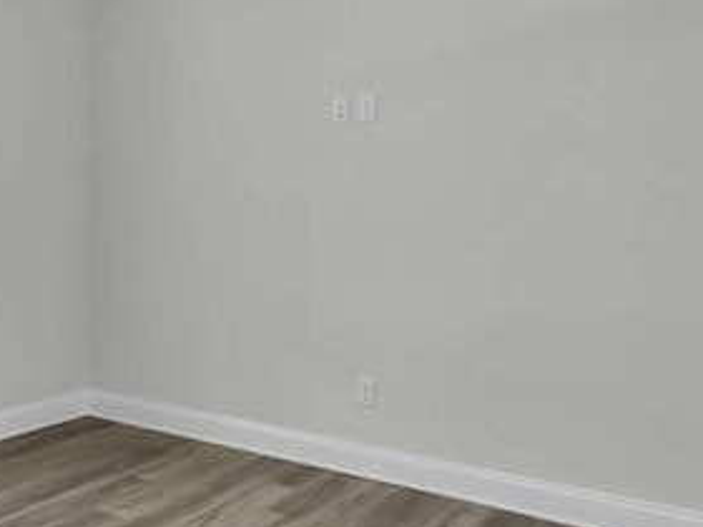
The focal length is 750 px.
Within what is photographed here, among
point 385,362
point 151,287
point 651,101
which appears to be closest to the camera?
point 651,101

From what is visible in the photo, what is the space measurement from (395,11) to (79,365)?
8.60 ft

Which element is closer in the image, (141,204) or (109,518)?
(109,518)

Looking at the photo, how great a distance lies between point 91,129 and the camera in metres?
4.15

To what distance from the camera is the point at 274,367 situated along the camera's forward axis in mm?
3666

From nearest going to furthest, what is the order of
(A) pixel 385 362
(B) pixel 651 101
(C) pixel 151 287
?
(B) pixel 651 101, (A) pixel 385 362, (C) pixel 151 287

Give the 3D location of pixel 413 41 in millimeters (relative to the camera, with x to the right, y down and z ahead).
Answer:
(253, -966, 3221)

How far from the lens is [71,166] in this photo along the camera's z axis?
13.3 ft

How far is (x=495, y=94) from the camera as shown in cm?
307

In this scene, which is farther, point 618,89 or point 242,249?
point 242,249

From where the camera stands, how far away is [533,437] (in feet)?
10.1

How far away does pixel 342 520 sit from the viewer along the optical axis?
296cm

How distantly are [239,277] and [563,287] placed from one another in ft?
5.12

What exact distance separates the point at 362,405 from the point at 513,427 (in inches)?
26.4

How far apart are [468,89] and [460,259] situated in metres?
0.71

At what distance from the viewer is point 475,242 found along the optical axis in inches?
124

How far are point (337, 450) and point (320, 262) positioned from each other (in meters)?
0.86

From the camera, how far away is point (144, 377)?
4.06m

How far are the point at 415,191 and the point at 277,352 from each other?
41.6 inches

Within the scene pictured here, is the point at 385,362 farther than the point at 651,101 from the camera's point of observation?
Yes

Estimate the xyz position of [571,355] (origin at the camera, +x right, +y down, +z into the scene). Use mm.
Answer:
(820, 340, 3009)

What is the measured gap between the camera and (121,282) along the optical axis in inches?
162

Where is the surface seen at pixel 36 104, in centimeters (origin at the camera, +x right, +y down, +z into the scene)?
(-171, -86, 382)
